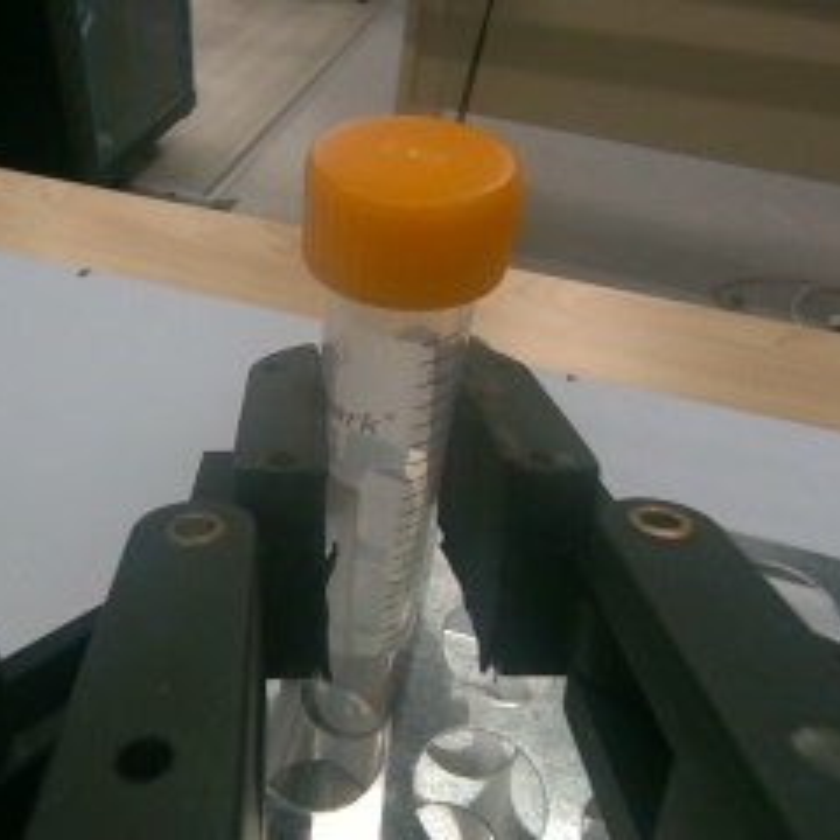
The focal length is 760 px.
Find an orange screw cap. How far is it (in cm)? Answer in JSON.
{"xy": [411, 201], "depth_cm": 6.0}
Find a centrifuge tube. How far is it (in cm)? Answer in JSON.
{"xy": [393, 404], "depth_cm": 7.6}
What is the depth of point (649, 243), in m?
1.761
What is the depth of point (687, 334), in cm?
34.8
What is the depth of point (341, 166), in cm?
6.4
